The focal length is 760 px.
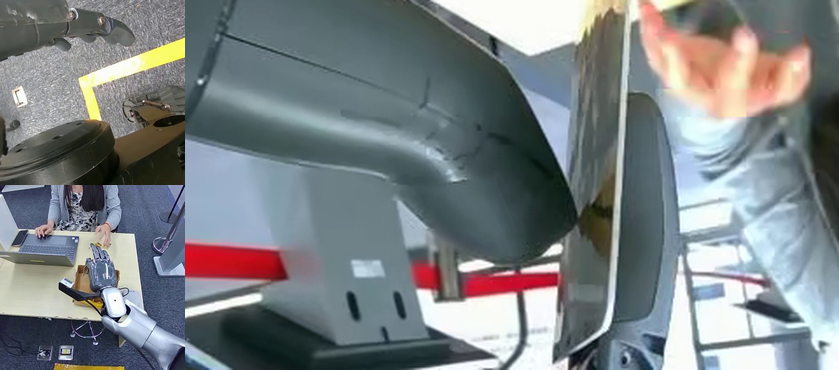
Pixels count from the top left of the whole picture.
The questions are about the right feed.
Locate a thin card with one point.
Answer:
[600, 154]

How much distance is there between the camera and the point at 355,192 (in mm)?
1241

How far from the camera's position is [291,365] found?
103.9 centimetres

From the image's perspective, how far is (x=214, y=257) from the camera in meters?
1.094

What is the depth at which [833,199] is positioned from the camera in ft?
2.164
